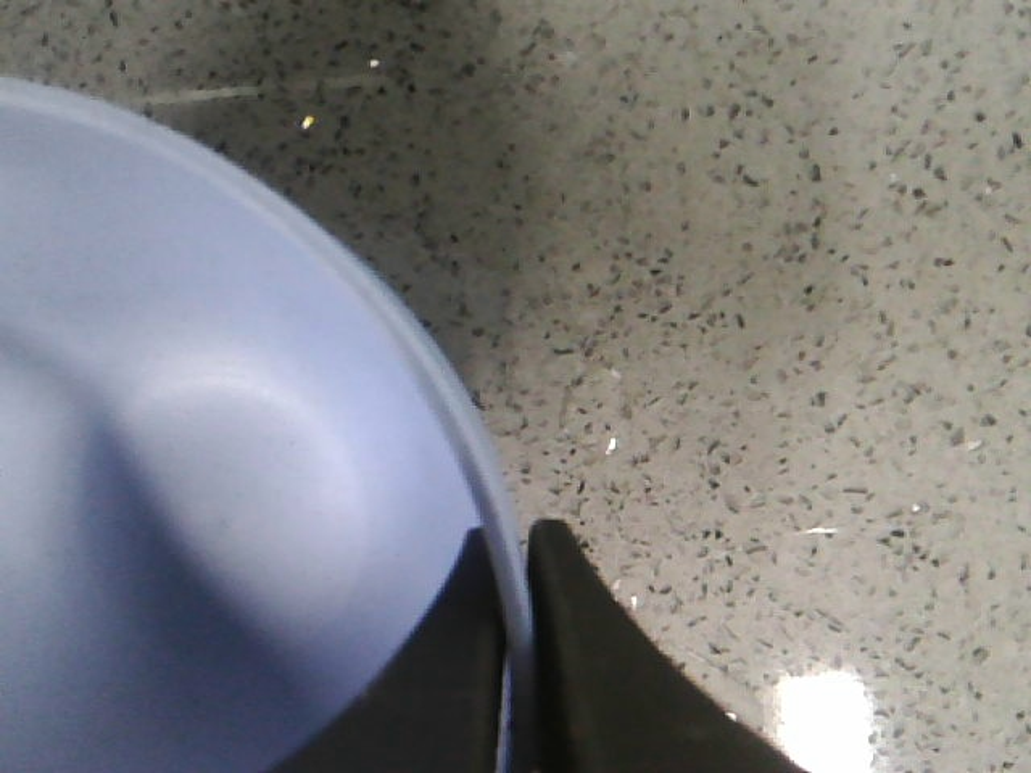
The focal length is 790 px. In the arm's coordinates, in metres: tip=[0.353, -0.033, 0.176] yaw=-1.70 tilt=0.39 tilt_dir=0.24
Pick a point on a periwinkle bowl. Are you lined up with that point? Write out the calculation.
Periwinkle bowl: at (195, 451)
Where the gripper would land: (560, 515)
Error right in the picture: about -0.063 m
Error up in the picture: about 0.019 m
Picture right, in the arm's axes = (cos(yaw), sin(yaw)) = (cos(-1.70), sin(-1.70)) = (-0.129, -0.992)
Picture up, in the arm's axes = (-sin(yaw), cos(yaw)) = (0.992, -0.129)
Move = error right * picture right + error up * picture up = -0.063 * (-0.129, -0.992) + 0.019 * (0.992, -0.129) = (0.027, 0.060) m
New position = tip + move = (0.353, -0.033) + (0.027, 0.060) = (0.380, 0.027) m
Distance to move = sqrt(0.027^2 + 0.060^2) = 0.066 m
Lined up (within 0.02 m)? 0.066 >= 0.02, so no
